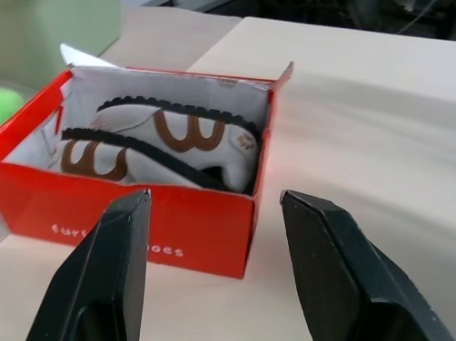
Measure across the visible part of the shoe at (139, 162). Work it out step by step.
Actual size ≈ 12.3 cm
Edge pixels: (58, 147), (208, 176)
Size in pixels = √((208 - 58)² + (176 - 147)²) = 153 px
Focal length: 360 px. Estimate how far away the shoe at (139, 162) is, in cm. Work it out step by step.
Distance = focal length × actual size / size in pixels = 360 × 12.3 / 153 = 28.9 cm
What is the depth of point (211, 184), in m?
0.26
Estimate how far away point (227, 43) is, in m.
0.61
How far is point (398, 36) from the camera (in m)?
0.61
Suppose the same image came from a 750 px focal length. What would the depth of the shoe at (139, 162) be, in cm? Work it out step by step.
Distance = focal length × actual size / size in pixels = 750 × 12.3 / 153 = 60.3 cm
